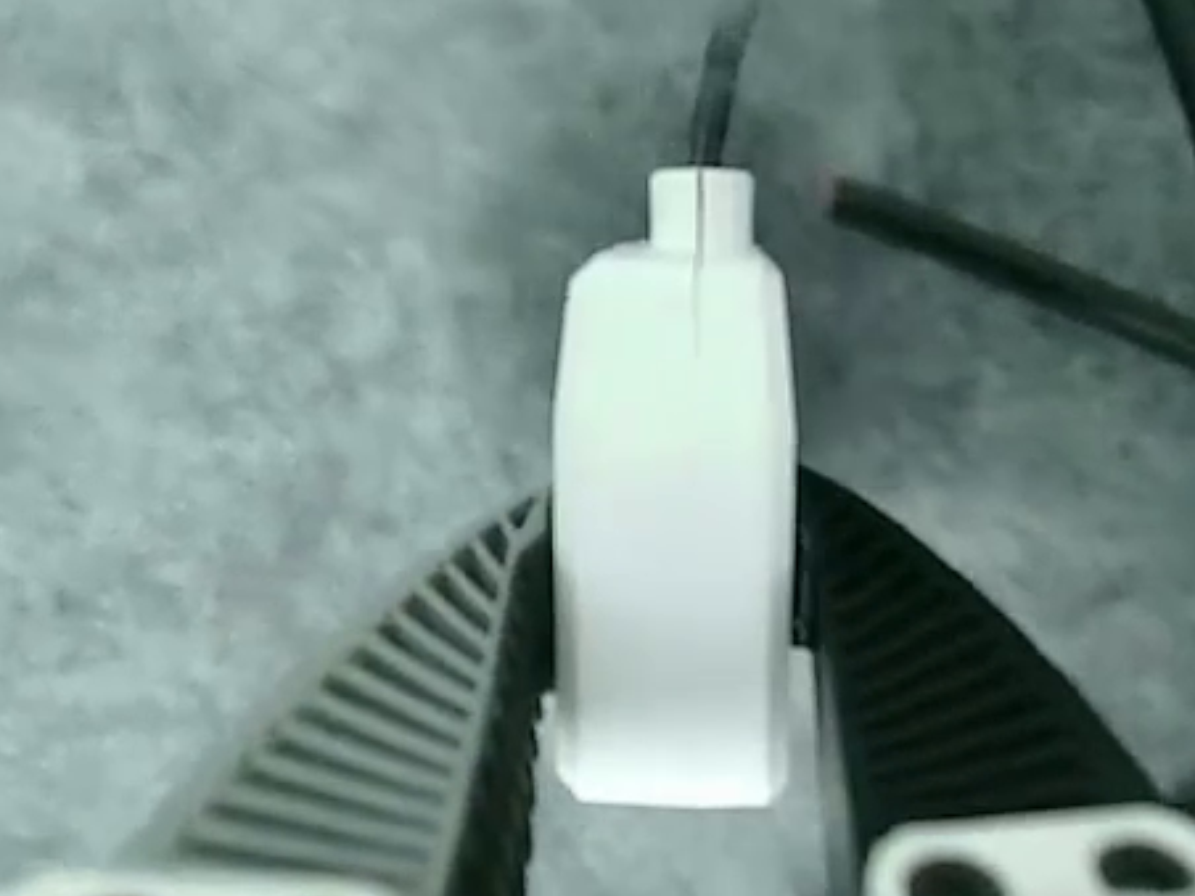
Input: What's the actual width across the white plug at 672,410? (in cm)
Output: 2.1 centimeters.
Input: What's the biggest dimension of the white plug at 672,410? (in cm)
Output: 5.6 centimeters.
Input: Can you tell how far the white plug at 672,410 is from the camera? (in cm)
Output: 10.2 centimeters.
